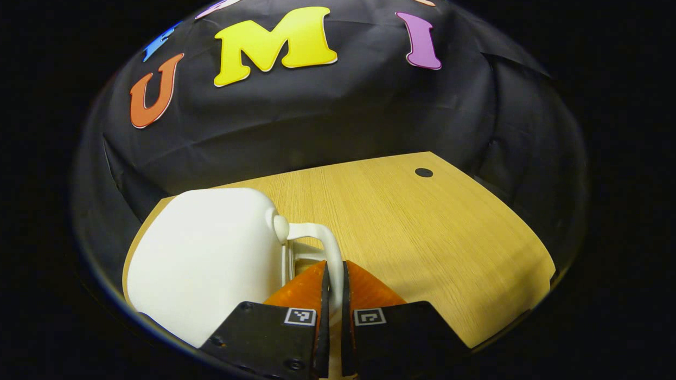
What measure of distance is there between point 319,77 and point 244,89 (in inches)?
8.20

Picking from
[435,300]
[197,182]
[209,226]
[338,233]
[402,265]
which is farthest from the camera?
[197,182]

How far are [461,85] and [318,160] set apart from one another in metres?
0.656

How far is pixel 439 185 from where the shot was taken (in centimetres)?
40.7

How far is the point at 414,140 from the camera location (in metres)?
0.540

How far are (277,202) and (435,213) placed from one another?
0.363m

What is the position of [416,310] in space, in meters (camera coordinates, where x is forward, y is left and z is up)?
(0.062, -0.040, -0.070)

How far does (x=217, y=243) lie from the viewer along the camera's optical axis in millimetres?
126

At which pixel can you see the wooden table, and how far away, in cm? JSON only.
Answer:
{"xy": [428, 248], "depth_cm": 25.7}

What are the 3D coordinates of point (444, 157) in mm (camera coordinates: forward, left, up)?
(606, -436, 153)

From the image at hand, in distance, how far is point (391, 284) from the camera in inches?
8.29

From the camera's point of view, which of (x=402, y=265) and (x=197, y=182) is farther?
(x=197, y=182)

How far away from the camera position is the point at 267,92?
1.216ft

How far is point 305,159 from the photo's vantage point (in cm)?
51.5

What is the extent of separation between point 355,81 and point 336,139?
0.206 meters

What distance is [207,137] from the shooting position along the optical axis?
0.392 meters

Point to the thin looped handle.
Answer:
(326, 248)

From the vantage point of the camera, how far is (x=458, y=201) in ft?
1.130

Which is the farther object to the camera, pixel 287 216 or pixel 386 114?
pixel 386 114

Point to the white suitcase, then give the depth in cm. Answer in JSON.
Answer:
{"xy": [208, 259], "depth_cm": 11.2}
